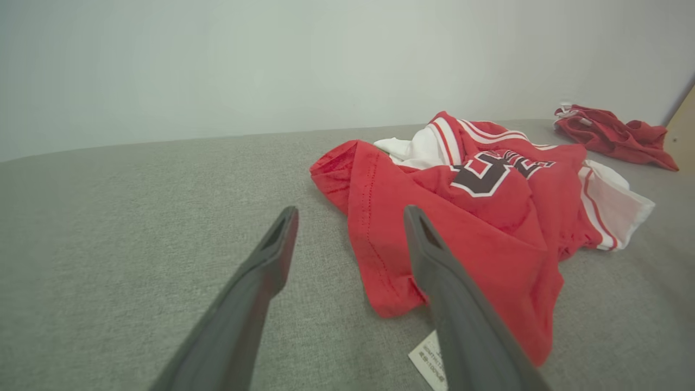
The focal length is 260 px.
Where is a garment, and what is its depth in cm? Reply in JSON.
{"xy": [631, 142], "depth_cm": 35.5}
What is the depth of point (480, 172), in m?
0.205
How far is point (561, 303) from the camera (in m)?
0.182
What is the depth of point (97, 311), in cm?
15.2
